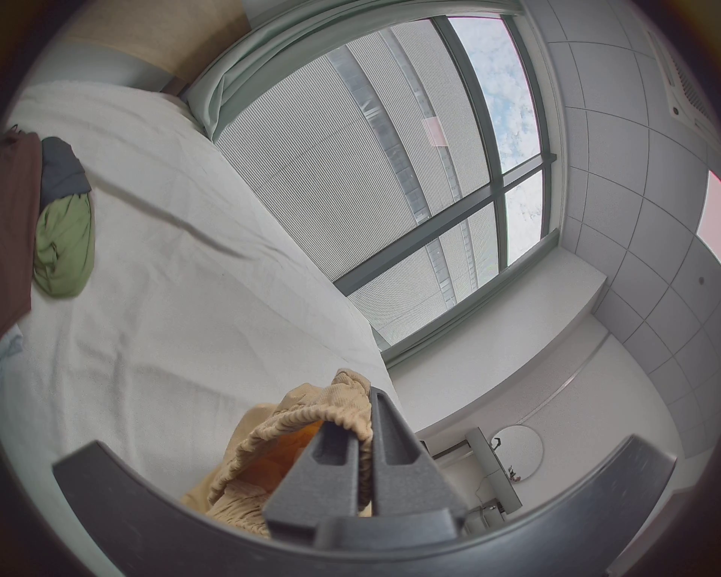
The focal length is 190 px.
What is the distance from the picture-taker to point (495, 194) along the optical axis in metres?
1.336

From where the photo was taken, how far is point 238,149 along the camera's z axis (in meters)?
0.794

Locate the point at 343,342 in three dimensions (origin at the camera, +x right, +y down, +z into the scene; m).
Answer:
(-0.073, 0.242, 0.868)

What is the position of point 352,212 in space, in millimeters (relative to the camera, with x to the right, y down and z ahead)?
(-42, -517, 1250)

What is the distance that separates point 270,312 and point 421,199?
1322mm

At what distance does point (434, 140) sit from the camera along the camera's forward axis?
3.555 ft

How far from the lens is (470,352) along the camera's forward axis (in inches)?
68.94

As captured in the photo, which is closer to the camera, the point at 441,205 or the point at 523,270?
the point at 441,205

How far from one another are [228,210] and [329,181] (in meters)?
0.697

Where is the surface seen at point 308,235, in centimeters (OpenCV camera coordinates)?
(-33.5, -35.6, 124.5)

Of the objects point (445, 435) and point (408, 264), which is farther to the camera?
point (445, 435)

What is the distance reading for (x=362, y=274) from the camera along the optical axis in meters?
1.467

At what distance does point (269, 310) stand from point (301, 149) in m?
0.934

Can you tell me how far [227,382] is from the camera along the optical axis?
0.270m

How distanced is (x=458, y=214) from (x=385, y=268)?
72.6cm

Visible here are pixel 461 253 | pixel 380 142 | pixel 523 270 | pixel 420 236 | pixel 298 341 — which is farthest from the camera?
pixel 523 270

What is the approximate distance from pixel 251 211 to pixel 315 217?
19.85 inches

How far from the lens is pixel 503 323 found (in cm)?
173.8

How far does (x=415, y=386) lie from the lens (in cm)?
181.6

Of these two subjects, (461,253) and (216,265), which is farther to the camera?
(461,253)

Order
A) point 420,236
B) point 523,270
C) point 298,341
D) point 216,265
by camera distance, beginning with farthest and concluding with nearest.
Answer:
point 523,270 → point 420,236 → point 298,341 → point 216,265

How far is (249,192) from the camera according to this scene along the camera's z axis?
2.757 feet

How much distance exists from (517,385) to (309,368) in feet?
8.222
